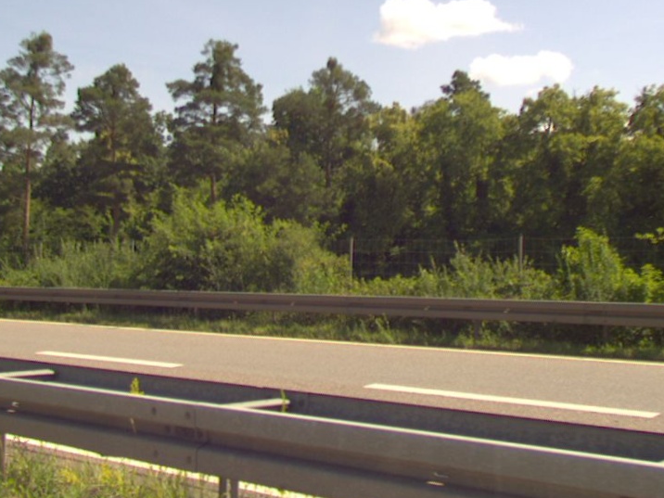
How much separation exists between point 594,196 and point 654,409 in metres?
49.1

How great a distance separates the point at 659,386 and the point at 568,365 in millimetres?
1906

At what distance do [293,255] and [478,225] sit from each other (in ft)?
140

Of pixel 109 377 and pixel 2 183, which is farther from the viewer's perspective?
pixel 2 183

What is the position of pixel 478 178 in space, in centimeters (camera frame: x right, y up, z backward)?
(926, 439, -6045)

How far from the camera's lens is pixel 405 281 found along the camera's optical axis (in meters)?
16.2

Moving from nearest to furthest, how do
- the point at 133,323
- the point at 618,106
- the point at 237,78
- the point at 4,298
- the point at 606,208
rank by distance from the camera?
the point at 133,323
the point at 4,298
the point at 606,208
the point at 618,106
the point at 237,78

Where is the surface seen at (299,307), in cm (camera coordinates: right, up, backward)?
(-60, -98, -1600)

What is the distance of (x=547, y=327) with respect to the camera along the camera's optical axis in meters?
14.0

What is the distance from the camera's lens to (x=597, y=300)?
42.4 feet

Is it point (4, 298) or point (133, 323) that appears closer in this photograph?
point (133, 323)

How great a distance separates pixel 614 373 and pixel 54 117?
68557 millimetres

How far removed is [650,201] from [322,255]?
44.2 m

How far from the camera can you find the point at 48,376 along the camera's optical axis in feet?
36.2

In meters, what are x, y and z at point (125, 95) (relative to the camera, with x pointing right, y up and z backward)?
(-15.76, 11.38, -69.21)

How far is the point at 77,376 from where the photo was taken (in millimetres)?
10933

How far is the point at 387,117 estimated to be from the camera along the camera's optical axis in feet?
209

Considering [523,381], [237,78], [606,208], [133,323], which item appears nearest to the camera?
[523,381]

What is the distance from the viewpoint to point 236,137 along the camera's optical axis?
6817cm

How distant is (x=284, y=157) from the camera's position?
205 ft

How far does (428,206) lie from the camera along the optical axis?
64937 mm

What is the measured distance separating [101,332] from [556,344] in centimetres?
840

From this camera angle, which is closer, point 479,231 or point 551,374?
point 551,374
